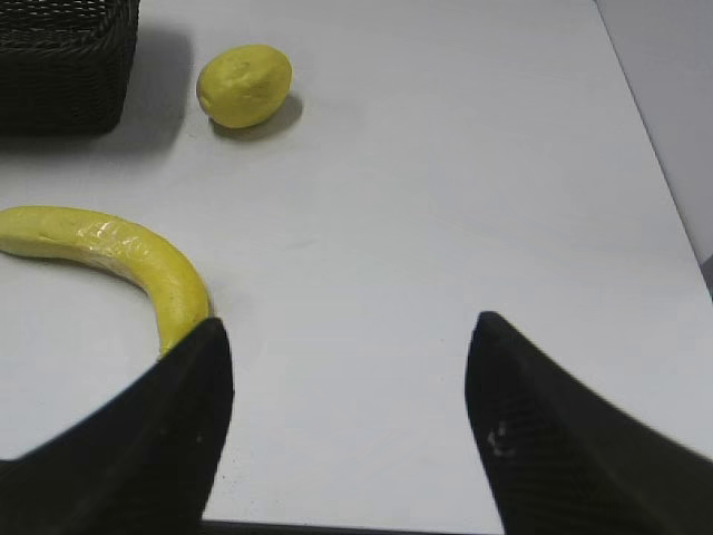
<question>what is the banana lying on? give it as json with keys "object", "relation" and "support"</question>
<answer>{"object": "banana", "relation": "on", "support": "white table"}</answer>
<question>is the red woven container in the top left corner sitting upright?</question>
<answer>the woven container in the top left corner is black, not red.</answer>
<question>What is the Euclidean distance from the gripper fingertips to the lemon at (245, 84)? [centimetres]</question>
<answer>~39.7 centimetres.</answer>
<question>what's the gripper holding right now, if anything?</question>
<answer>nothing, it's open and empty</answer>
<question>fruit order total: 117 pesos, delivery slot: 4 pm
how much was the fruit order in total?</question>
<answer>the fruit order came to 117 pesos in total.</answer>
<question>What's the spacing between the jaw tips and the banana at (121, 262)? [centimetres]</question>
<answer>~29.6 centimetres.</answer>
